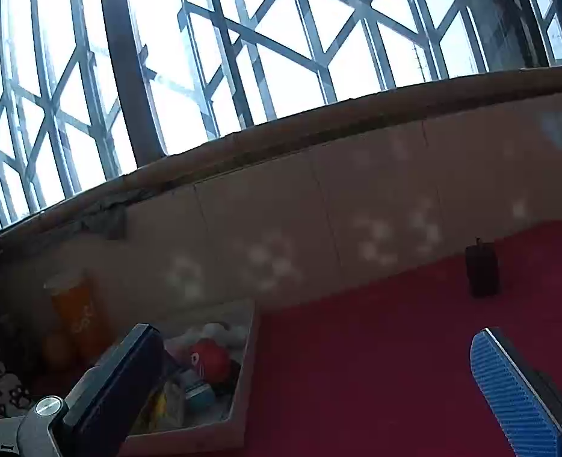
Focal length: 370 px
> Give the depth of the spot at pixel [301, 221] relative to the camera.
The spot at pixel [301, 221] sits about 61.6 centimeters away.
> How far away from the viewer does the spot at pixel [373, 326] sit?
49.4 centimeters from the camera.
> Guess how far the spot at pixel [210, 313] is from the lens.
Somewhere near 63.3 centimeters.
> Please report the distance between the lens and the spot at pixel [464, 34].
The depth is 75.0 centimeters.
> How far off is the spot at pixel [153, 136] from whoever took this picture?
The camera is 70.5 centimeters from the spot at pixel [153, 136].
